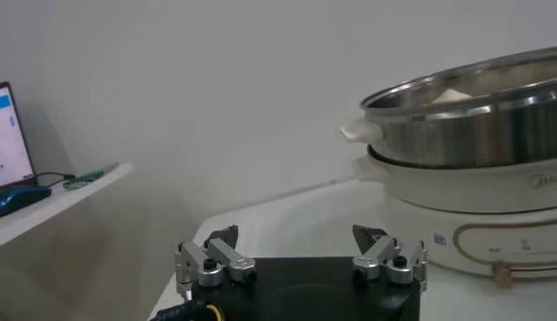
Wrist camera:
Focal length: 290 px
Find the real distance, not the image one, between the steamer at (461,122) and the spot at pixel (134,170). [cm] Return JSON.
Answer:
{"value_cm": 74.0}
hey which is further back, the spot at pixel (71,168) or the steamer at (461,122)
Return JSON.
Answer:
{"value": "spot at pixel (71,168)"}
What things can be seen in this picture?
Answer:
A white electric cooker with a steel section on top, part of a laptop, a computer mouse, a small green circuit board and a two-fingered gripper.
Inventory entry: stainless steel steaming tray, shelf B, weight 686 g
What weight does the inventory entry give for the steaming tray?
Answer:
686 g
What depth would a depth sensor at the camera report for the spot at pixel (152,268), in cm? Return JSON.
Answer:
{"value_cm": 83.3}
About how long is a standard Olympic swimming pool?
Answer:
50 metres
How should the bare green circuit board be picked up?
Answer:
Gently, by its edges
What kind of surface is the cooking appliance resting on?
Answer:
It rests on a plain white tabletop in front of a pale wall.
